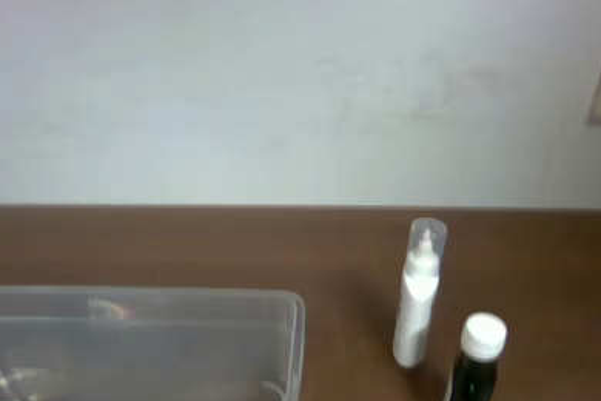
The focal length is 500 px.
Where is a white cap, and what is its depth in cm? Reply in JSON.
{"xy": [484, 329], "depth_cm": 36.6}
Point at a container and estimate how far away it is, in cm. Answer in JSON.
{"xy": [148, 369], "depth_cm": 48.3}
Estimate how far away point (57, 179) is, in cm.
74.3
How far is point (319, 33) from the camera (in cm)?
61.1
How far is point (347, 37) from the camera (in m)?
0.61
